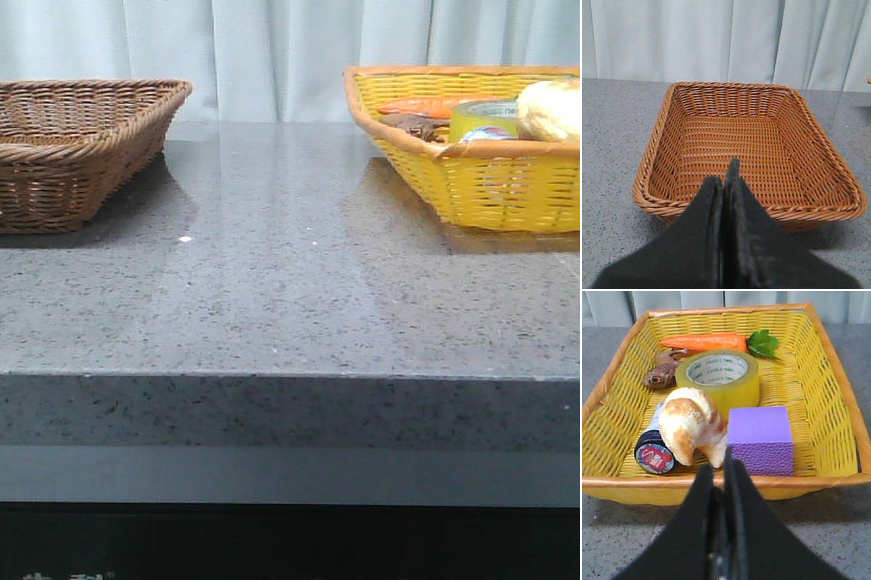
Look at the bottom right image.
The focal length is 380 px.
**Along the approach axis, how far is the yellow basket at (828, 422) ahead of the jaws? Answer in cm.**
28cm

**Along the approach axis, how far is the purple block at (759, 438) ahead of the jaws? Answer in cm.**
21cm

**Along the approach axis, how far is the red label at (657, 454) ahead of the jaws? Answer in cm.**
24cm

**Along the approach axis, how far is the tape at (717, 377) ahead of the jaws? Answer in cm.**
40cm

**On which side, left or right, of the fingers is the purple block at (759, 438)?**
right

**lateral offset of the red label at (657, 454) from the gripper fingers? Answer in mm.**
63mm left

